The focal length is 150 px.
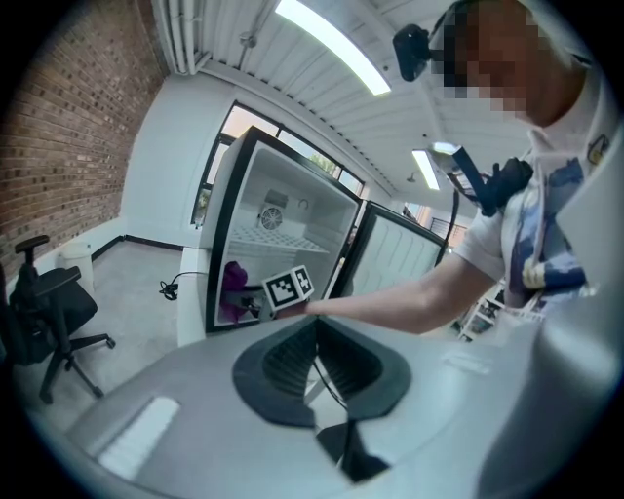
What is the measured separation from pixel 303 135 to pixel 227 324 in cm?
304.1

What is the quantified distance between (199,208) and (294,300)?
244.8 centimetres

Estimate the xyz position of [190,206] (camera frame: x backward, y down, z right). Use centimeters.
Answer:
(-176.5, -57.6, -181.5)

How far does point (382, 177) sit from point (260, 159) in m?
4.097

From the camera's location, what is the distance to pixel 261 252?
20.89 inches

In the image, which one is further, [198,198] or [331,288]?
[198,198]

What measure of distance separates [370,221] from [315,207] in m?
0.241

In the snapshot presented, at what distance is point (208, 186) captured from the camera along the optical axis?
6.058 feet

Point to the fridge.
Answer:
[278, 244]

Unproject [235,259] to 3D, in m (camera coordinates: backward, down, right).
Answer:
(-0.467, 0.050, -0.267)

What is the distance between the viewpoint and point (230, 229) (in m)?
0.245

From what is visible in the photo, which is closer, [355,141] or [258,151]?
[258,151]

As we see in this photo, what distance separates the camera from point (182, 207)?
169.4 centimetres

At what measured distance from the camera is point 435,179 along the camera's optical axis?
1.892 m

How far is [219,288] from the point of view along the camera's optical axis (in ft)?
0.870

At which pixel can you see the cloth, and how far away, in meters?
[232,287], 0.290 meters

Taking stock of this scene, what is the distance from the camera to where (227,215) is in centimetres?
23.3

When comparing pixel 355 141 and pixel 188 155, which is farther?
pixel 355 141

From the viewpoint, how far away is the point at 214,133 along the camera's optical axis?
1.549 m
